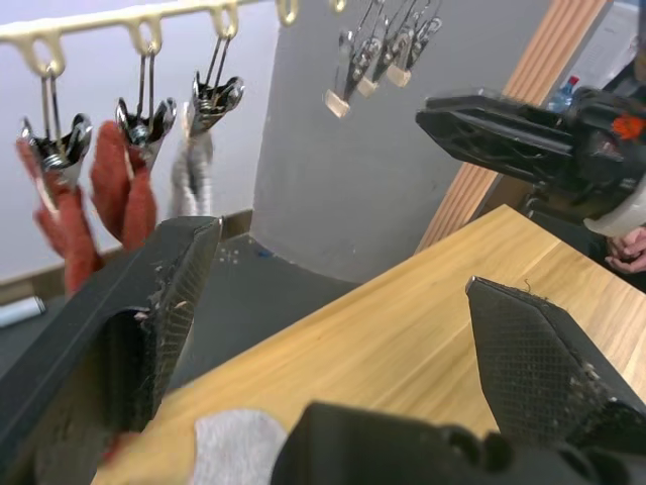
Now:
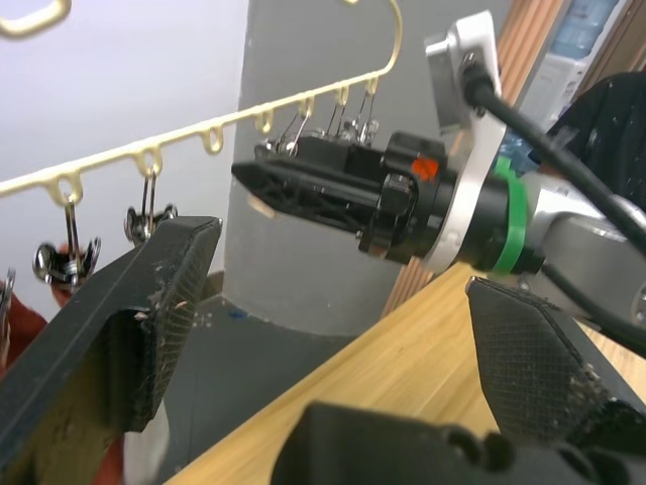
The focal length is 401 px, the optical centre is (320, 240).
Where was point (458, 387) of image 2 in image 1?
hidden
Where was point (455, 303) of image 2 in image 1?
[493, 246]
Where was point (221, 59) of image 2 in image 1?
out of view
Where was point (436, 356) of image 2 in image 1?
hidden
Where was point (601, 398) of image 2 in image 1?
on the gripper
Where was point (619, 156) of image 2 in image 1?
out of view
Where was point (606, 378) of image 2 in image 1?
on the gripper
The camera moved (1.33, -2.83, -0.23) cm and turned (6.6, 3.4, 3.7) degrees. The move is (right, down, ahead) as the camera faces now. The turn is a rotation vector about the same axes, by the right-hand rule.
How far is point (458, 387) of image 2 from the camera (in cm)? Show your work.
In image 1: hidden, so can't triangulate
Depth by eye ≈ 37.6 cm
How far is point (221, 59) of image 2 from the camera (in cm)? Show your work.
In image 1: out of view, so can't triangulate
Depth by eye ≈ 94.2 cm
